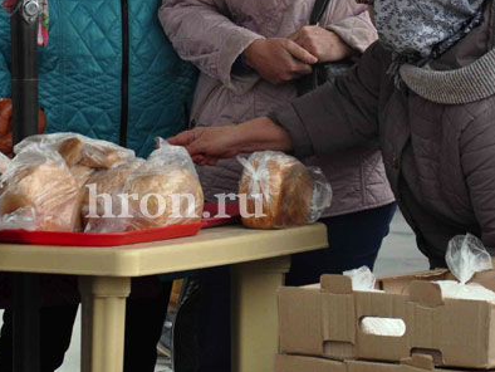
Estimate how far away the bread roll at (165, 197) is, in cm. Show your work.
Edges: (128, 196), (203, 196)
Real size ~ 14.9 cm
Size in pixels = 203 - 128 = 75 px
Focal length ~ 3240 px
Depth = focal length * real size / size in pixels = 3240 * 14.9 / 75 = 643.7 cm
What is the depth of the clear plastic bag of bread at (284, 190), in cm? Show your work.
Edges: (237, 190), (331, 190)
Real size ~ 19.2 cm
Size in pixels = 331 - 237 = 94 px
Depth = focal length * real size / size in pixels = 3240 * 19.2 / 94 = 661.8 cm
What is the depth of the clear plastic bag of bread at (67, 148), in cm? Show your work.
Edges: (20, 141), (131, 160)
Real size ~ 23.1 cm
Size in pixels = sqrt((131 - 20)**2 + (160 - 141)**2) = 113 px
Depth = focal length * real size / size in pixels = 3240 * 23.1 / 113 = 662.3 cm
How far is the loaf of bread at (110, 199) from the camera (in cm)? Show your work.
Edges: (118, 162), (98, 232)
Real size ~ 14.5 cm
Size in pixels = sqrt((118 - 98)**2 + (232 - 162)**2) = 73 px
Depth = focal length * real size / size in pixels = 3240 * 14.5 / 73 = 643.6 cm
